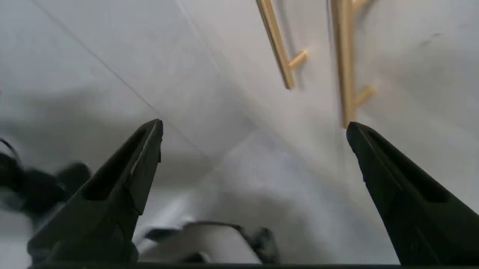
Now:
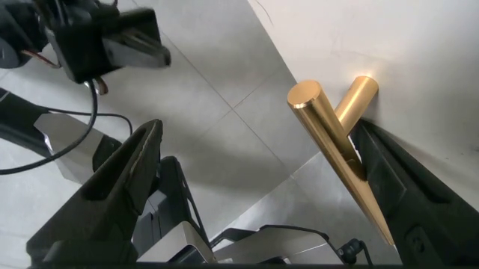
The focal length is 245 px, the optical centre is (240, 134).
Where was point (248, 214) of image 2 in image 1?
[174, 207]
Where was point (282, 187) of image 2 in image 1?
[206, 179]
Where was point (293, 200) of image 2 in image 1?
[217, 191]
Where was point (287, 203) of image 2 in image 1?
[211, 194]
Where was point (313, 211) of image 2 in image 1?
[235, 200]
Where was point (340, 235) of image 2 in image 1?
[256, 220]
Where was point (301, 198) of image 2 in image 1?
[224, 188]
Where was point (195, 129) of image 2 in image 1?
[111, 128]
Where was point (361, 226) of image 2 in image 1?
[273, 211]
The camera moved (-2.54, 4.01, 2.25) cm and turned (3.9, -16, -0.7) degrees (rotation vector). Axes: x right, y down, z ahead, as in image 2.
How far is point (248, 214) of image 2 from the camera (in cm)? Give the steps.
Same point in image 1: (174, 207)
Lens distortion: small
Corrected for the turn = (174, 207) rotated by (-3.9, 16, 0.7) degrees = (242, 222)
Shift in y = 222 - 214 = 8 px, too small to triangulate
Depth by eye: about 95.9 cm
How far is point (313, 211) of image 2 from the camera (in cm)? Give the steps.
Same point in image 1: (235, 200)
Lens distortion: small
Corrected for the turn = (235, 200) rotated by (-3.9, 16, 0.7) degrees = (305, 221)
Shift in y = 221 - 211 = 10 px
Pixels from centre = 221 - 134 = 87 px
Depth = (focal length * move down - pixels from centre * move ahead) / shift = (245 * 4.01 - 87 * 2.25) / 10 = (982.45 - 195.75) / 10 = 786.7 / 10 = 78.7 cm
